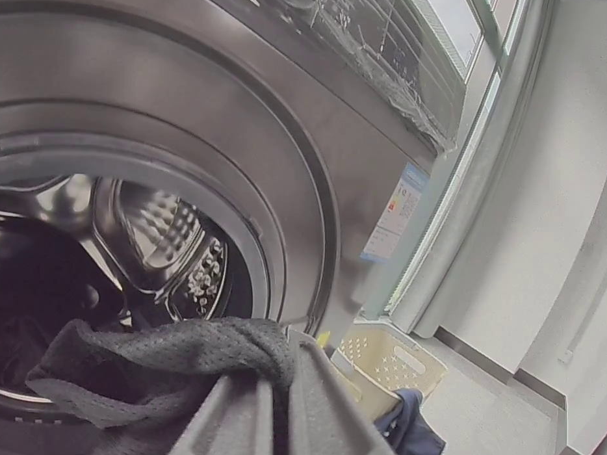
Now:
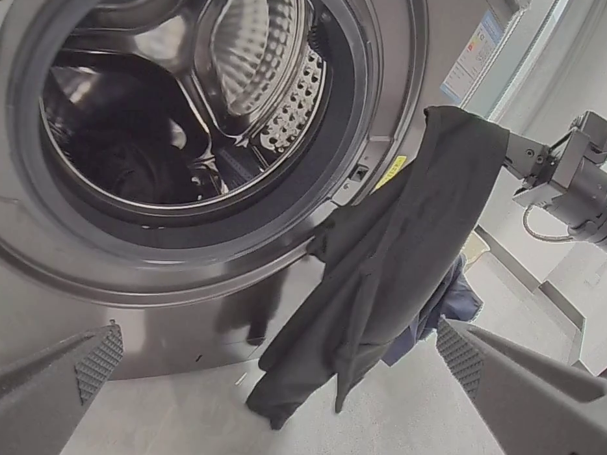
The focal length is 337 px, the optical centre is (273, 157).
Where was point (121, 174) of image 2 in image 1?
[13, 355]
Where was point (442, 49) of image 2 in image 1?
[357, 220]
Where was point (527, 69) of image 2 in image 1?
[465, 167]
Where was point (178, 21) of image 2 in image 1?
[78, 179]
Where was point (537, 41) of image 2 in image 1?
[471, 139]
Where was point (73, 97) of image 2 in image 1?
out of view
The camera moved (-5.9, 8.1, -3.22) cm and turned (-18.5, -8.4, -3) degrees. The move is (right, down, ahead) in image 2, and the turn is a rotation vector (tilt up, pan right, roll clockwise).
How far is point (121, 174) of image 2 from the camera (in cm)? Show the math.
Same point in image 1: (13, 355)
Lens distortion: too large to triangulate
Depth by eye ≈ 43.1 cm
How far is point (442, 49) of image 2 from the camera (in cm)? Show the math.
Same point in image 1: (357, 220)
Lens distortion: too large to triangulate
Depth by eye ≈ 33.5 cm
